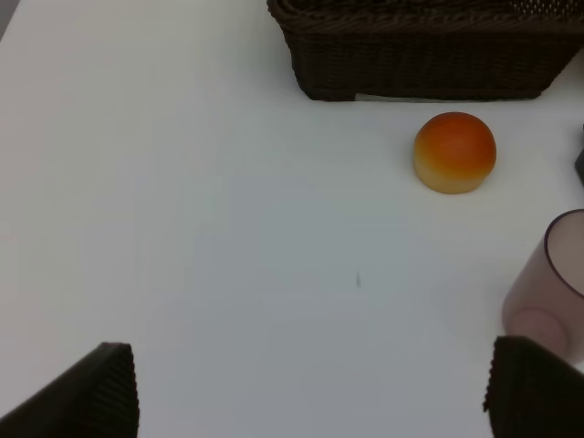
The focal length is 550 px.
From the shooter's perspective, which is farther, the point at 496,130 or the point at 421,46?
the point at 496,130

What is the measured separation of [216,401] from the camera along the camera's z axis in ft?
1.187

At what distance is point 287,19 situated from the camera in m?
0.437

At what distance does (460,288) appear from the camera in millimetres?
413

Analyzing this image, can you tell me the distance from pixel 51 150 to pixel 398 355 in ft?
1.119

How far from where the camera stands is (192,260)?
0.425m

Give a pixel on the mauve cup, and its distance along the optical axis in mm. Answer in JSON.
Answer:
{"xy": [552, 278], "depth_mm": 307}

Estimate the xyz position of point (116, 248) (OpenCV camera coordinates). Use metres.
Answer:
(-0.140, 0.020, 0.431)

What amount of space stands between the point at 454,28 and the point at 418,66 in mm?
50

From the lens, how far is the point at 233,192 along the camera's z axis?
0.464m

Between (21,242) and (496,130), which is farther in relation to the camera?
(496,130)

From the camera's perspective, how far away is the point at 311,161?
485mm

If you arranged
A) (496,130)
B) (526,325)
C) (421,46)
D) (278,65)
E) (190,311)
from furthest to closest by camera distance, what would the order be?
(278,65)
(496,130)
(421,46)
(190,311)
(526,325)

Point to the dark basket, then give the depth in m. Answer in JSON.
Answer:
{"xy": [429, 64], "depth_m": 0.476}

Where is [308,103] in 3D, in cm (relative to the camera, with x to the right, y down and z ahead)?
(1.2, -11.3, 52.7)

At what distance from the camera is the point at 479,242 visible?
1.434 feet

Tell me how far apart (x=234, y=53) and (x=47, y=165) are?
21.4 cm

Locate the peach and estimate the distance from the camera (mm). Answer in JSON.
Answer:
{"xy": [455, 151], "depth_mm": 440}

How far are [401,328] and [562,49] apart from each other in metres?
0.267

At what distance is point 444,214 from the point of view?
45.2cm
